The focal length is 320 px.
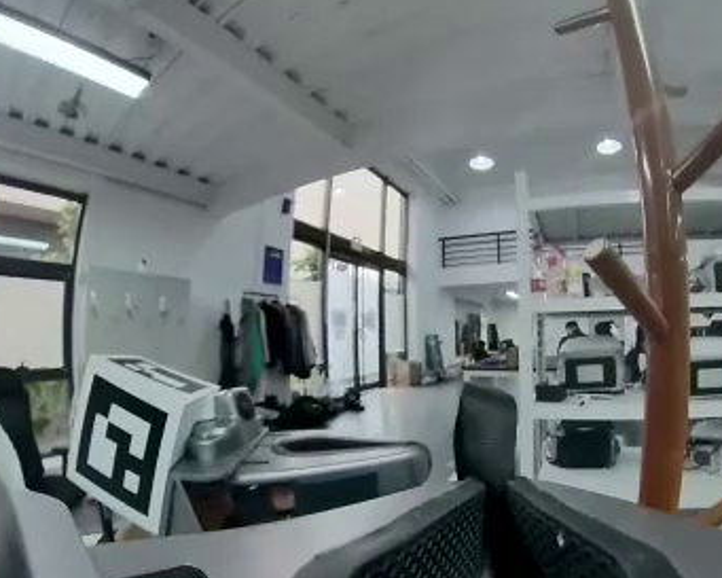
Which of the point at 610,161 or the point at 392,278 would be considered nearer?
the point at 610,161

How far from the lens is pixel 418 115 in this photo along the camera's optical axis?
2108 mm

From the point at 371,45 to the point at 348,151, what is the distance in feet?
2.778

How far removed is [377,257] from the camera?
21.521 ft

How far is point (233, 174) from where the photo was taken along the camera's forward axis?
3259mm

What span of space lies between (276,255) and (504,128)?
317.8 centimetres

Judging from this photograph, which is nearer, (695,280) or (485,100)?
(695,280)

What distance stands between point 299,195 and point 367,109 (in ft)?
9.733

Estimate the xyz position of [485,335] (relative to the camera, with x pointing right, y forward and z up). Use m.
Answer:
(2.863, 7.043, -1.082)

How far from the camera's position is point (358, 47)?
65.87 inches

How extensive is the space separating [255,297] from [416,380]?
393.1 cm

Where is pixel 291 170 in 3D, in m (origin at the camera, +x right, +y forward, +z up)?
(-0.621, 2.826, 0.989)

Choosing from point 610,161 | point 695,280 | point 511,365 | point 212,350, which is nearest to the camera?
point 695,280

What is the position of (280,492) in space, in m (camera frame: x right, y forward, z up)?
(-0.042, 0.136, -0.088)

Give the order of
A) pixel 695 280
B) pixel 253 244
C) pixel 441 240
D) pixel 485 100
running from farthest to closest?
pixel 441 240, pixel 253 244, pixel 485 100, pixel 695 280

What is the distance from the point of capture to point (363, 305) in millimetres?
6166

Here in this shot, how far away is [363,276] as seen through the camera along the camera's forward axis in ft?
20.423

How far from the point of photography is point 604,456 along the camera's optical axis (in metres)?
0.999

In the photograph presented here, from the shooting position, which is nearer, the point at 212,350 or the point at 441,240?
the point at 212,350

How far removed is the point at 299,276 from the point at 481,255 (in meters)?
3.883

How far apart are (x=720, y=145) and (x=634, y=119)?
7.8cm

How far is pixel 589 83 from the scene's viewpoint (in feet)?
4.697

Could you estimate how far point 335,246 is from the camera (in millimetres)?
5607
